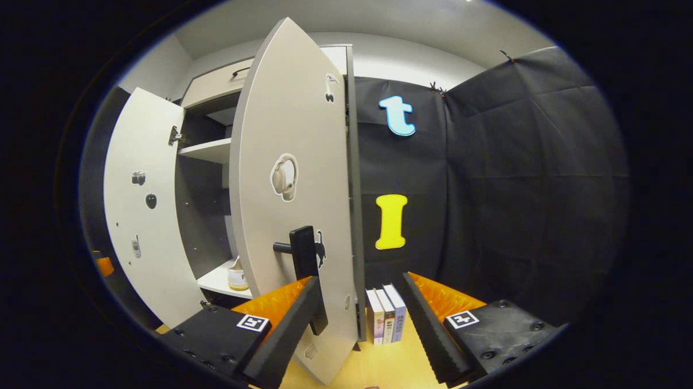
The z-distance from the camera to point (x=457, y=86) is 80.5 centimeters.
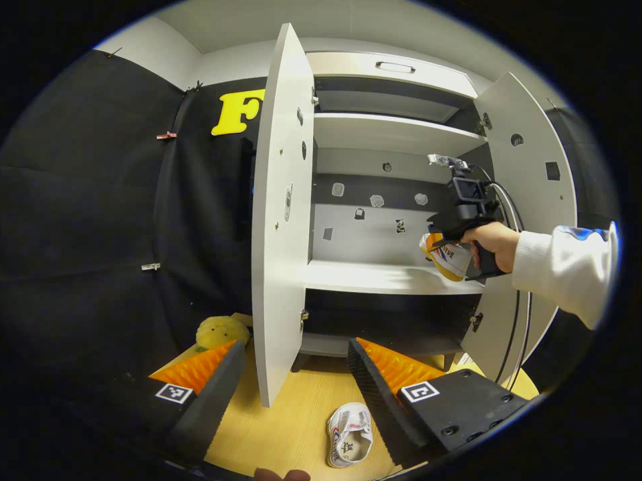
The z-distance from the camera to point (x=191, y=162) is 82.2 centimeters.
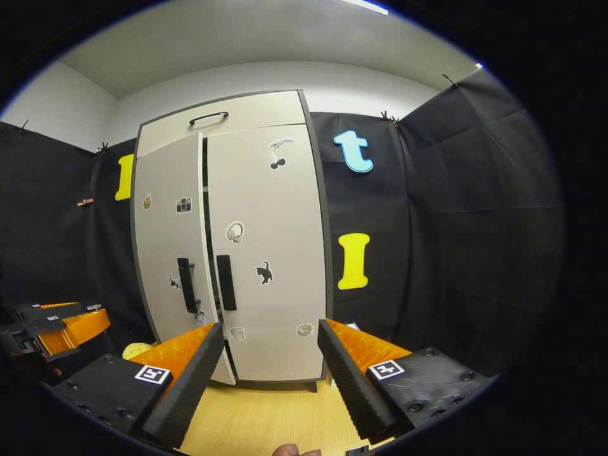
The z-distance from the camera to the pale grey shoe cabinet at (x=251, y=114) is 46.4 centimeters.
